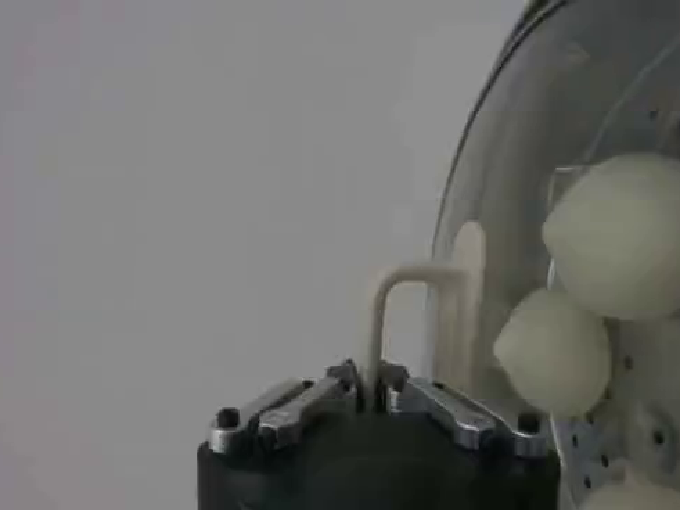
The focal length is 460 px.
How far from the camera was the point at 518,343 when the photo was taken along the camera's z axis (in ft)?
0.828

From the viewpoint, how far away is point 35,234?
1.535ft

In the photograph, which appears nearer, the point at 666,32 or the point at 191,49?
the point at 666,32

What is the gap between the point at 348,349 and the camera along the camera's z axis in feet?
1.575

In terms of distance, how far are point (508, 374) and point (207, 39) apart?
1.395ft

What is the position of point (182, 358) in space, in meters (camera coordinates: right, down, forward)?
(-0.163, 0.107, 0.473)

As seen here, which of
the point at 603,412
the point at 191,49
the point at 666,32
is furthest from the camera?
the point at 191,49

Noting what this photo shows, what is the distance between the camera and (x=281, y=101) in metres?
0.472

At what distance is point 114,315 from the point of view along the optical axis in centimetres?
47.1

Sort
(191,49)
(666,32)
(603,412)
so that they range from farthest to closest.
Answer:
(191,49) > (603,412) > (666,32)

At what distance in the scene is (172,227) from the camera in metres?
0.470

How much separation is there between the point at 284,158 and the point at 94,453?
36.3 cm

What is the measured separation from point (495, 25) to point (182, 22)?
12.89 inches

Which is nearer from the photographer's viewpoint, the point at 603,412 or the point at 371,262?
the point at 603,412

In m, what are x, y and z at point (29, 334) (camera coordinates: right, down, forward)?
(-0.319, 0.082, 0.469)

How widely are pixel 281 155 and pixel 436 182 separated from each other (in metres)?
0.164

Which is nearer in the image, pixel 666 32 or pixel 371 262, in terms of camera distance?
pixel 666 32

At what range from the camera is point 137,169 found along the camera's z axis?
1.532ft

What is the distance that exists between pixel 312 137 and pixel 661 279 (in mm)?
364

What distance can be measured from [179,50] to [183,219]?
0.173 m

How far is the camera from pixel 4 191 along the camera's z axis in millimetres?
466

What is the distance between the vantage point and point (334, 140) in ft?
1.559

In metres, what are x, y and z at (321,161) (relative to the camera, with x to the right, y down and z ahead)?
(-0.019, -0.097, 0.475)
